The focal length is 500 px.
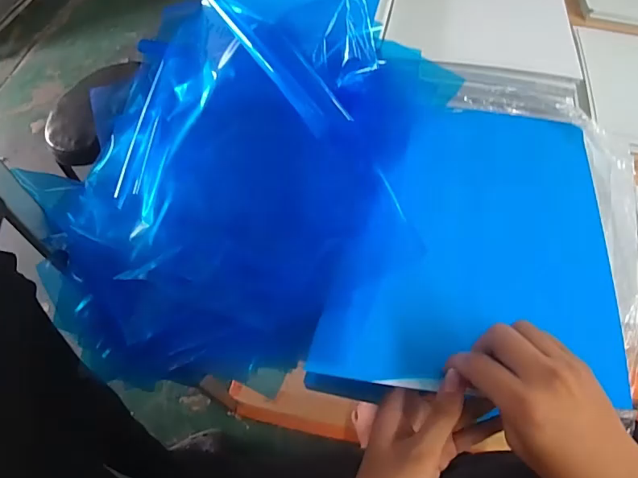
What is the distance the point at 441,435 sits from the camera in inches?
11.94

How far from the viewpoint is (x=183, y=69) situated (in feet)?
1.519

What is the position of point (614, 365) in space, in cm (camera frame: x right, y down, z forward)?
(22.8, 9.7, 32.3)

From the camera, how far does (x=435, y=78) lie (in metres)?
0.489

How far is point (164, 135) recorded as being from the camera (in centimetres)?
44.8

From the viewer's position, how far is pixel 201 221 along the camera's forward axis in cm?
42.2

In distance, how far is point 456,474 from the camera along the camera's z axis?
0.786 meters

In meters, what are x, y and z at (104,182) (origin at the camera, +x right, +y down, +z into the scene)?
(-0.215, -0.058, 0.461)

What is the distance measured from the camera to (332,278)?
393 millimetres

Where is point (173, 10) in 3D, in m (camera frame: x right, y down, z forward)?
(-0.165, -0.262, 0.506)

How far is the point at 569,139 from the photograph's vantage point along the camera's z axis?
0.498 meters

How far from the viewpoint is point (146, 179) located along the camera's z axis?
1.440ft
